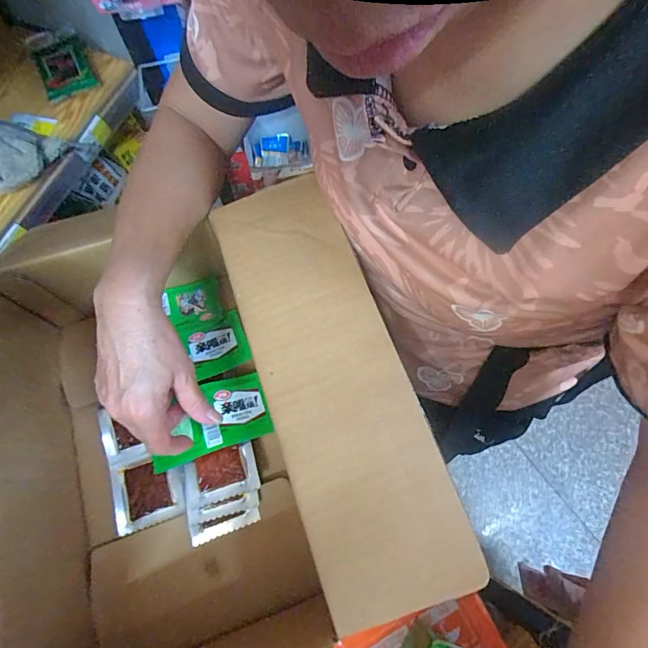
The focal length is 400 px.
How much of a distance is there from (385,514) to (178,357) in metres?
0.20

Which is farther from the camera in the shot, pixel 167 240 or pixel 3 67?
pixel 3 67

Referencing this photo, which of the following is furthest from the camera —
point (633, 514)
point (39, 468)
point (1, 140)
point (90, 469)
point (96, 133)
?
point (96, 133)

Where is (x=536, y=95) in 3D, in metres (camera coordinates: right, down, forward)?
(0.090, -0.097, 0.169)

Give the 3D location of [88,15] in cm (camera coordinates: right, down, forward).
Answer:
(-43.4, -56.8, 73.6)

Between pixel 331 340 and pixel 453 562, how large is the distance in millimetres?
174

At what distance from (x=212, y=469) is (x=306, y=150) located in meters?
0.81

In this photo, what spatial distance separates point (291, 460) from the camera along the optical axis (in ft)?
0.98

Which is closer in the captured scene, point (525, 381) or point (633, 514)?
point (633, 514)

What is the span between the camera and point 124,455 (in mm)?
413

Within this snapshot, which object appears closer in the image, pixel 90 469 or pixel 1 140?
pixel 90 469

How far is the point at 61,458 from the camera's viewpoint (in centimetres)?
39.6

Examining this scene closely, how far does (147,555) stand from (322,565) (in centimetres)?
20.3

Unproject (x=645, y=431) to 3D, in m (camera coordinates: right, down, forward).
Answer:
(0.244, 0.082, 0.303)

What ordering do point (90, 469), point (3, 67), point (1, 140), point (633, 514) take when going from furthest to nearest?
point (3, 67) → point (1, 140) → point (90, 469) → point (633, 514)

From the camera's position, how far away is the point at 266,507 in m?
0.39

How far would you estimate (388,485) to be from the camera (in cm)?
28.1

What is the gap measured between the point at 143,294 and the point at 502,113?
264 mm

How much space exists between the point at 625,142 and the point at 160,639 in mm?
476

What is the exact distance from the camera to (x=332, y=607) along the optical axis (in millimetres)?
267

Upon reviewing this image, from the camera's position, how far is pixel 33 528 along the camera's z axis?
1.091 feet

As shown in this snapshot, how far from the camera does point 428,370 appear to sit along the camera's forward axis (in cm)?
38.9

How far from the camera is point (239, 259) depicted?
1.175 ft
